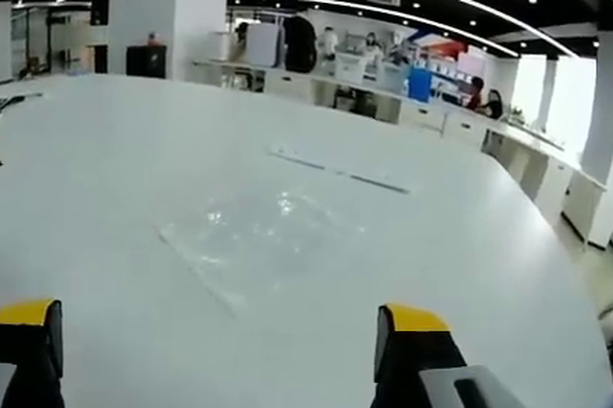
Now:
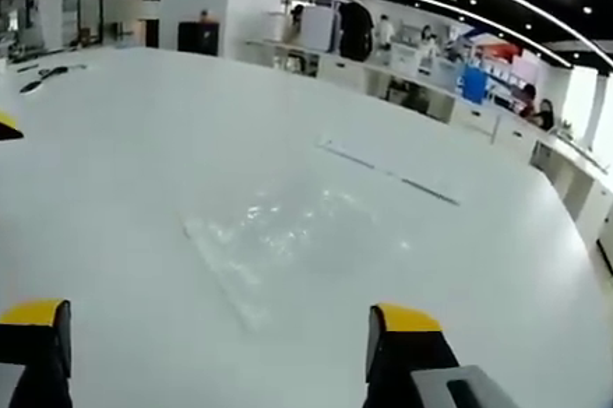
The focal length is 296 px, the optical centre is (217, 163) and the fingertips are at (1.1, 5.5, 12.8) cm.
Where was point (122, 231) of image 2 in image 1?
[102, 240]
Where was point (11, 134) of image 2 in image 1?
out of view
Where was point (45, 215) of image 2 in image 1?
[28, 233]
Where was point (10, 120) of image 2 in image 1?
out of view
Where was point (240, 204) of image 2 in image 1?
[206, 209]
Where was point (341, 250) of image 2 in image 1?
[305, 242]
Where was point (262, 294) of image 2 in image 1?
[239, 284]
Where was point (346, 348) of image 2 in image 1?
[328, 330]
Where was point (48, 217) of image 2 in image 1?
[31, 233]
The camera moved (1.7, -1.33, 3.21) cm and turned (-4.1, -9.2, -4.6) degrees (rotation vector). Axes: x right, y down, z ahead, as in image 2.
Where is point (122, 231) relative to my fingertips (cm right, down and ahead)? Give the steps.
In image 1: (102, 240)
Lens distortion: too large to triangulate
Depth by eye ≈ 29.3 cm
Right of the camera ≈ -9.9 cm
Down from the camera ≈ 7.1 cm
From the fingertips = (right, down, depth) − fingertips = (-9.9, 7.1, 29.3) − (1.1, 5.5, 12.8) = (-11.0, 1.6, 16.5) cm
If I closed now, would that point be between the fingertips? no
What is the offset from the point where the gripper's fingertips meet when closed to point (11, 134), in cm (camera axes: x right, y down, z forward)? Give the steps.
In image 1: out of view, so can't triangulate
Depth by eye ≈ 25.0 cm
Right of the camera ≈ -21.1 cm
Down from the camera ≈ -2.9 cm
From the fingertips = (right, down, depth) − fingertips = (-21.1, -2.9, 25.0) − (1.1, 5.5, 12.8) = (-22.2, -8.4, 12.2) cm
If I closed now, would that point be between the fingertips? no
